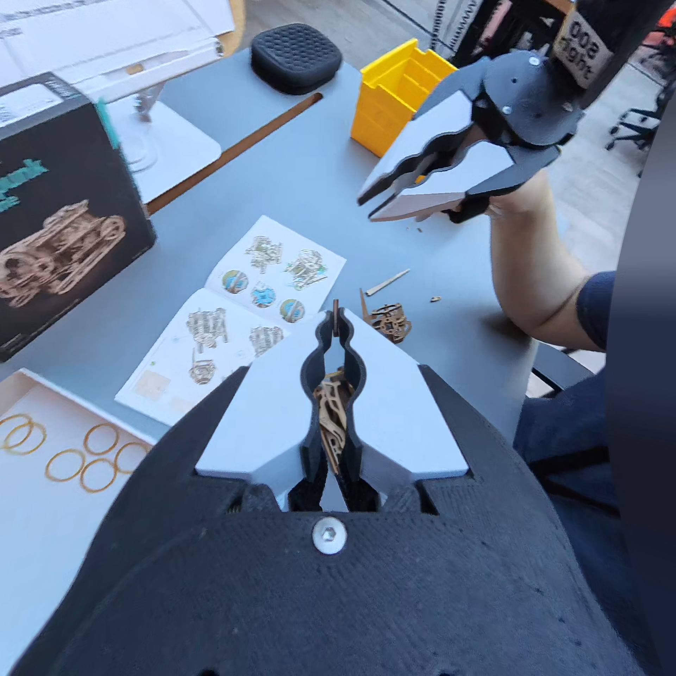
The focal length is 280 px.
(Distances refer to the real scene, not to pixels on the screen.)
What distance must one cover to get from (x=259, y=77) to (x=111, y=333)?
550mm

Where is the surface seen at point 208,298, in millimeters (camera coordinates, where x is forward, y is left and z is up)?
(342, 156, 48)

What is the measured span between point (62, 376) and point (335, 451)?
28.7 centimetres

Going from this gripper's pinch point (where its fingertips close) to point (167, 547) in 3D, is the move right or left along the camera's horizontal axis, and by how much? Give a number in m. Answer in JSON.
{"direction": "left", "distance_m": 0.029}

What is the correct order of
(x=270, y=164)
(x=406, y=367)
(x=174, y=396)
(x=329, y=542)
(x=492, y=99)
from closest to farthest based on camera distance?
(x=329, y=542), (x=406, y=367), (x=492, y=99), (x=174, y=396), (x=270, y=164)

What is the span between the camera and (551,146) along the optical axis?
0.196 m

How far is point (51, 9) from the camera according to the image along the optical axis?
0.718ft

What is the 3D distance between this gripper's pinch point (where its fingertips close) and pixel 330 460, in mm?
227

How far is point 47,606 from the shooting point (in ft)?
0.737

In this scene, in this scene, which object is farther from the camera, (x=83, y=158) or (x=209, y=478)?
(x=83, y=158)

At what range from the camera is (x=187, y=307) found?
0.330m

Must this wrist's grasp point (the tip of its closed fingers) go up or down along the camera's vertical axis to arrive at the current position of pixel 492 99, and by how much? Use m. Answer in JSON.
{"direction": "up", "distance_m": 0.149}

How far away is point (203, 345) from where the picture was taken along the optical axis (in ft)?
1.052

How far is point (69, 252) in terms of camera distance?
0.870ft

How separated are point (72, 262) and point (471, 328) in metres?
0.505

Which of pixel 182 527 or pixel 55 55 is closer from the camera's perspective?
pixel 182 527

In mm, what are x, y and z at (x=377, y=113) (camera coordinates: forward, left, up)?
(484, -68, 383)

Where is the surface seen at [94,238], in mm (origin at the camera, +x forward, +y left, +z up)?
(279, 240, 98)

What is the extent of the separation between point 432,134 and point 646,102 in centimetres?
541.2

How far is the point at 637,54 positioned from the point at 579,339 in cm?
662.9

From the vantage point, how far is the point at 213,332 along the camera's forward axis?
32.7 cm

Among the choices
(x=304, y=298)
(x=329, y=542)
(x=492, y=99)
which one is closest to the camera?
(x=329, y=542)

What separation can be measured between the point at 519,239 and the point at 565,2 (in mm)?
1451

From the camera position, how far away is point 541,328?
0.431m

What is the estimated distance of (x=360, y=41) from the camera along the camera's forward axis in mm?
2232

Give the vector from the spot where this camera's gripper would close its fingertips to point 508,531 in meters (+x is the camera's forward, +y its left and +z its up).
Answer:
(-0.099, -0.033, -0.051)

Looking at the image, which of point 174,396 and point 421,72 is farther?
point 421,72
